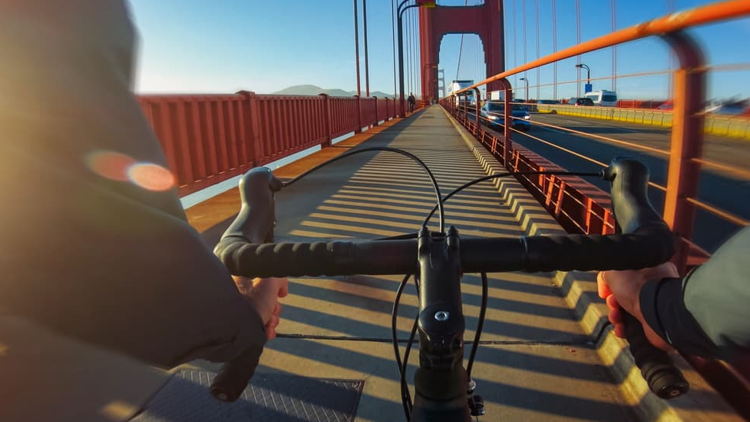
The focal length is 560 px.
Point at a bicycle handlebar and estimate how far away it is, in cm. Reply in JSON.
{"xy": [476, 259], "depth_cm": 52.3}
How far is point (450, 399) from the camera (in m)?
0.490
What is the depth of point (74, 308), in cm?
43.9
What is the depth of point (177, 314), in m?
0.467
